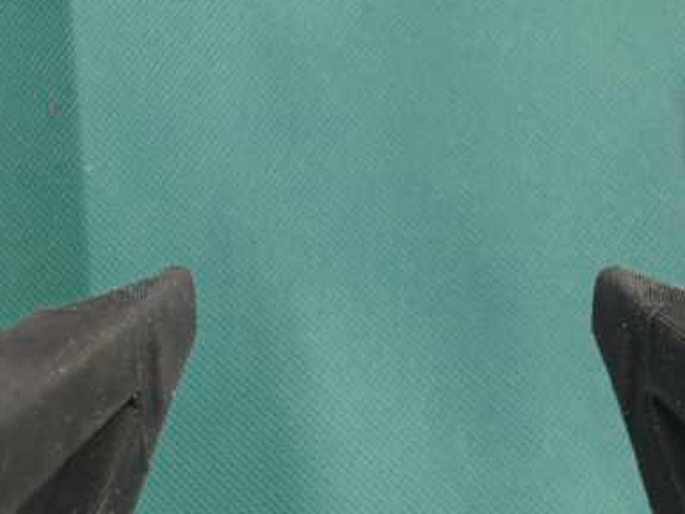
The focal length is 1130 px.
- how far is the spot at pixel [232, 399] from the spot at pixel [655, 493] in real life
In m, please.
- 0.116 meters
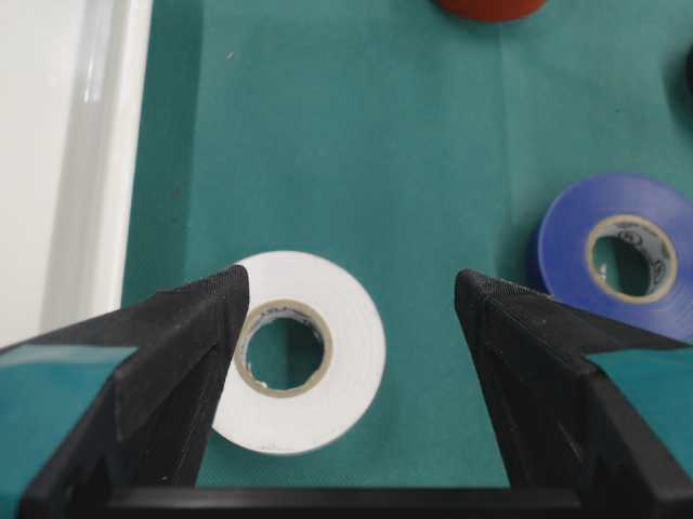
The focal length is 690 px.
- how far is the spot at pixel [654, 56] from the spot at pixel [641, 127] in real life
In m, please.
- 0.041 meters
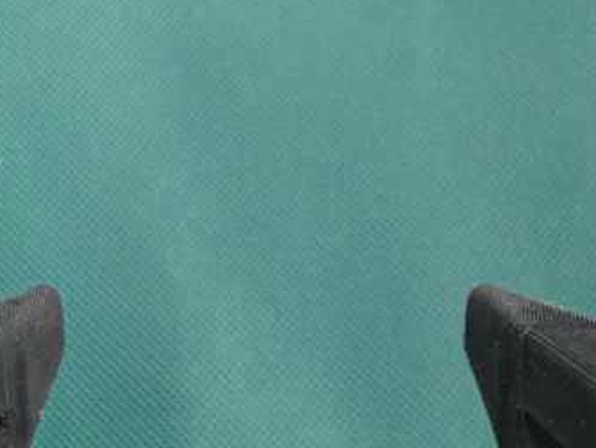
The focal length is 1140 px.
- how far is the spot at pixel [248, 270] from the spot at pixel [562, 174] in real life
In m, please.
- 0.069 meters
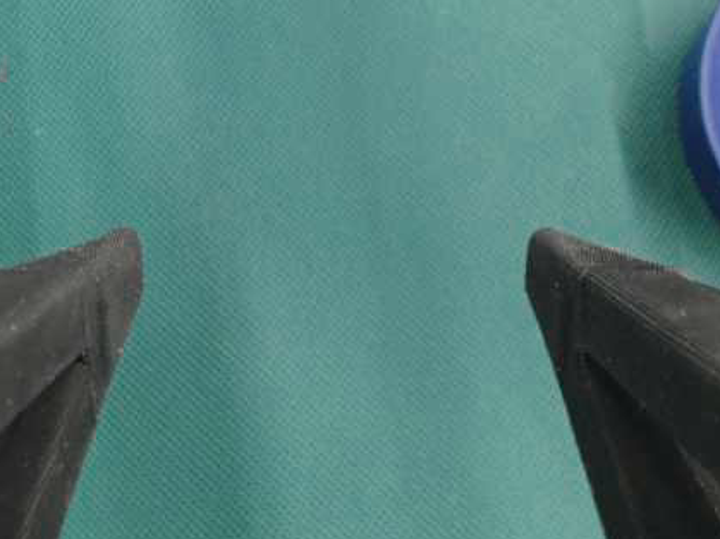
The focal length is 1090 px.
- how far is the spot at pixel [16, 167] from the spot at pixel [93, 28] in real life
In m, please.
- 0.036 meters
